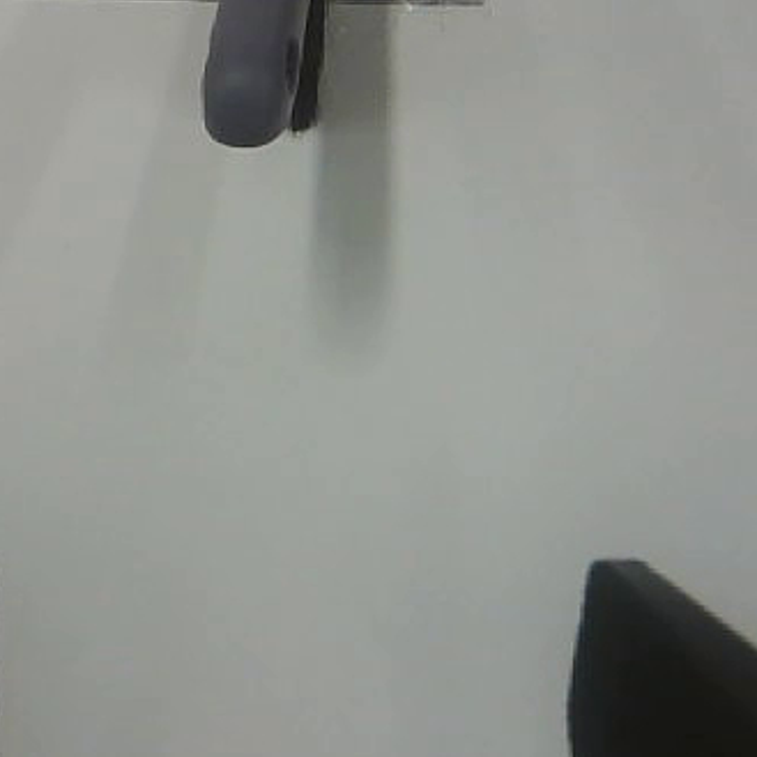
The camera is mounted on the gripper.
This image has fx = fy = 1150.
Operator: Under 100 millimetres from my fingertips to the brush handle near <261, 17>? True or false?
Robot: False.
